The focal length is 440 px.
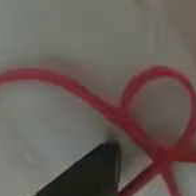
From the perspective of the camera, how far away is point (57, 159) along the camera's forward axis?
109mm

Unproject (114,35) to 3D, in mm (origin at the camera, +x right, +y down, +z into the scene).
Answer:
(4, -14, 98)

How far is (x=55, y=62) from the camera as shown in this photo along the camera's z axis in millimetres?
100

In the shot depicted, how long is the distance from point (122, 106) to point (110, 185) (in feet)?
0.07

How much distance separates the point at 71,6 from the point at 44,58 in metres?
0.01

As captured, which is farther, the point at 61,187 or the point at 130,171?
the point at 130,171

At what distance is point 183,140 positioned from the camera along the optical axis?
0.354 feet

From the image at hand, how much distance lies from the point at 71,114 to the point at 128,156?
0.02 metres

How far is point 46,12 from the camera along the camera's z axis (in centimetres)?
9.6

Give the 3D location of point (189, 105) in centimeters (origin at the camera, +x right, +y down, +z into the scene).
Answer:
(2.2, 0.2, 10.4)

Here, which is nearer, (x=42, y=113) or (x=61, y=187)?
(x=61, y=187)

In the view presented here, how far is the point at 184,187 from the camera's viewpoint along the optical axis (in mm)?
113

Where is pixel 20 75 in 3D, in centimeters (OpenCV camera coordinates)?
(-1.7, -0.5, 10.1)

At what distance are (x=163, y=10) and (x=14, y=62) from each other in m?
0.04

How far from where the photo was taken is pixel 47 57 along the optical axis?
99 mm

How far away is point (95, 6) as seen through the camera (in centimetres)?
9.5

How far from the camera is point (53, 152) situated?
10.9 centimetres

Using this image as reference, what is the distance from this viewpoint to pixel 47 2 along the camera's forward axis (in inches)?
3.74
